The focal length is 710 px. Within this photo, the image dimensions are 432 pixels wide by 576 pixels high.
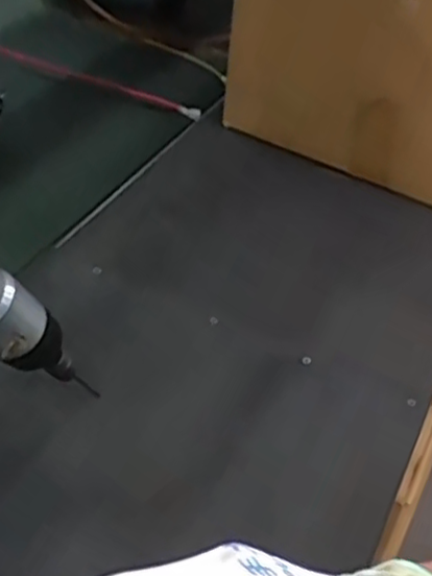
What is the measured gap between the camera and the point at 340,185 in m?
0.817

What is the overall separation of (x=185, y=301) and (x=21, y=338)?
21.3cm

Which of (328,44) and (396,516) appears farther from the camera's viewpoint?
(396,516)

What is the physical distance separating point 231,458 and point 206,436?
2.7 centimetres

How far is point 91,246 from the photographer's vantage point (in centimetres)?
63.6

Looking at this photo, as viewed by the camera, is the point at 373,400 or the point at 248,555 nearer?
the point at 248,555

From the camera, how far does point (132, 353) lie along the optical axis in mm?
590

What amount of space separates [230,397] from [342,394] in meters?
0.088

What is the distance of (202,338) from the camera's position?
589 millimetres

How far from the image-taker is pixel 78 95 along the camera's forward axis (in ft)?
2.835

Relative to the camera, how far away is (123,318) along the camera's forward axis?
600 mm

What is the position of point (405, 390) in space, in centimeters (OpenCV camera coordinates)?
(14.6, 7.9, 54.2)

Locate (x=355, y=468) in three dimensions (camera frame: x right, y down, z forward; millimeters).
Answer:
(101, 130, 507)

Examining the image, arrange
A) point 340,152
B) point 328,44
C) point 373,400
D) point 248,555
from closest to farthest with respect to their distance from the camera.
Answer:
point 248,555 < point 373,400 < point 328,44 < point 340,152

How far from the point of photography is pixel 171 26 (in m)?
1.073

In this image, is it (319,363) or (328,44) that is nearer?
(319,363)

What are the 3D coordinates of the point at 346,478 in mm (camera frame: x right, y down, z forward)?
(95, 139, 510)

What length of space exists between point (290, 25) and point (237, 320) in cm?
31.8

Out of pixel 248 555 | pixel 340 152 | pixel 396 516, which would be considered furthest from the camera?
pixel 396 516

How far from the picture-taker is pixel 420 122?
648mm

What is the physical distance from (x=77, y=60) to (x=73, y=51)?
16 mm

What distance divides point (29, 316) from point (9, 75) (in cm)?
50.9

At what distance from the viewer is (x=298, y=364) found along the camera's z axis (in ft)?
1.843
